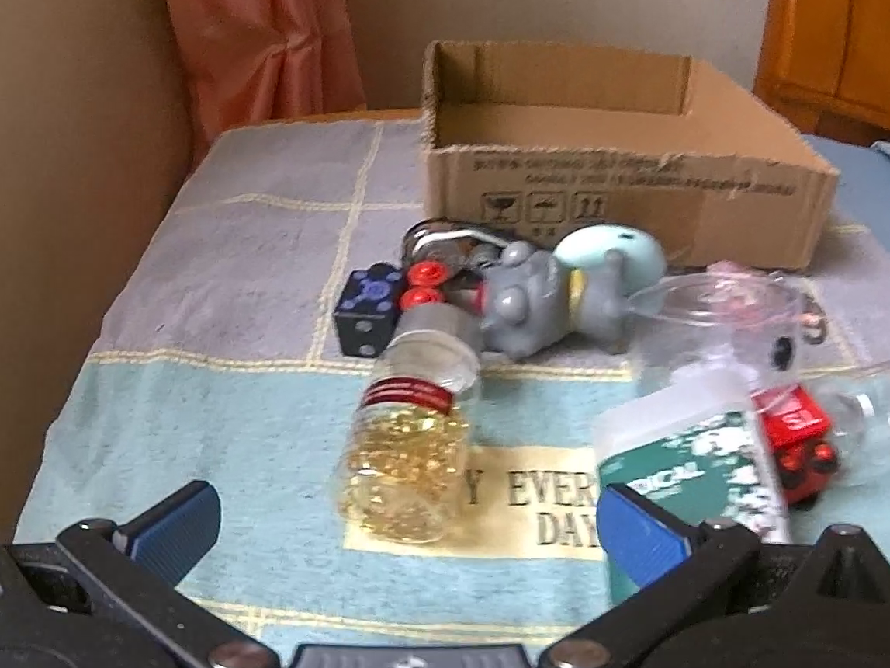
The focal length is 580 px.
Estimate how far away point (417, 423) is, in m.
0.198
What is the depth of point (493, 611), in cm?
18.3
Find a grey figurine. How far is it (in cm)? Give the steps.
Pixel: (534, 300)
Edge pixels: (480, 300), (626, 300)
Apparent size = 626 - 480 = 146 px
Physical size ≈ 6.8 cm
Distance from the camera = focal length · physical size / apparent size = 580 · 6.8 / 146 = 27.0 cm
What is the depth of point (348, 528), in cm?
21.1
